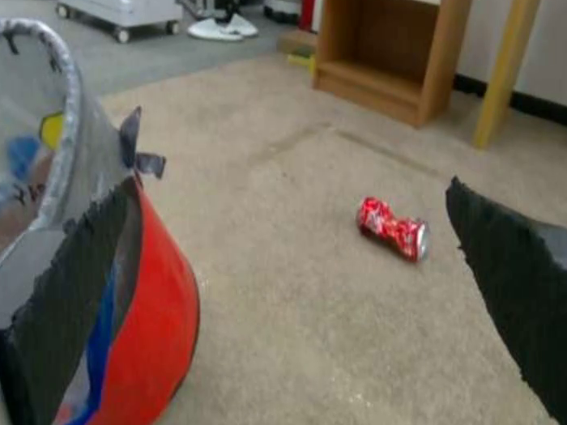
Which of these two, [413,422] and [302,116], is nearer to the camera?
[413,422]

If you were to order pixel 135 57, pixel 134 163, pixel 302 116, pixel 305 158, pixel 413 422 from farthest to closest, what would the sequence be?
pixel 135 57, pixel 302 116, pixel 305 158, pixel 413 422, pixel 134 163

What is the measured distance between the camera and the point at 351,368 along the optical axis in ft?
1.77

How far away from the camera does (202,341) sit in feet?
1.77

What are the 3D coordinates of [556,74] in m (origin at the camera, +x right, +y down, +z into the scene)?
(0.942, -0.362, 1.419)

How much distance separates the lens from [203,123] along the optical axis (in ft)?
3.57

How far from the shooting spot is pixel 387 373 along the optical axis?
54.2cm

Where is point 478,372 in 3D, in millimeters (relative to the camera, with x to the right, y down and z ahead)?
(267, 165, 564)

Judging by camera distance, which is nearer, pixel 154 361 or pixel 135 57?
pixel 154 361

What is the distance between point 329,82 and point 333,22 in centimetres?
15.6

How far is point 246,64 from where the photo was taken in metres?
1.57

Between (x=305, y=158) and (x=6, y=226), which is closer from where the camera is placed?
(x=6, y=226)

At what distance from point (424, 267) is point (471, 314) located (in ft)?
0.34

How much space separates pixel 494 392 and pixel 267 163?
1.909ft

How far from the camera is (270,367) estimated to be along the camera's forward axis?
20.63 inches

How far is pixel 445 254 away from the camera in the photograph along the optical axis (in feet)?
2.51

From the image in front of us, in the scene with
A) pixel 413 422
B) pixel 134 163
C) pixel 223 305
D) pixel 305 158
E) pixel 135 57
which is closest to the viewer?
pixel 134 163

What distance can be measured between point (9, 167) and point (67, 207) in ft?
0.59

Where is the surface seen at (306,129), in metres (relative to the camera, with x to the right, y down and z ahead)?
(0.064, -0.181, 1.138)

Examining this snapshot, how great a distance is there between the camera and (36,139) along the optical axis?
34.6 centimetres

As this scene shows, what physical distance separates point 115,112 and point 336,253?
722mm

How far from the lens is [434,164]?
1.05m

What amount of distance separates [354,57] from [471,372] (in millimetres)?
1132
